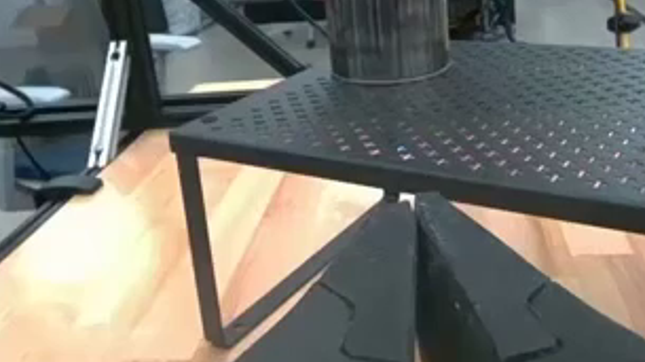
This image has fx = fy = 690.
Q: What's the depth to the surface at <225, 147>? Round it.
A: 34 centimetres
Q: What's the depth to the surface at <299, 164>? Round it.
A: 32 centimetres
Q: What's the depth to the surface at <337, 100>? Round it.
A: 39 centimetres
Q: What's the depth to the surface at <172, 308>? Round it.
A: 47 centimetres
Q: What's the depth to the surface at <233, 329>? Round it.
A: 43 centimetres
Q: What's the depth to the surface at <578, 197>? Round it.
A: 25 centimetres
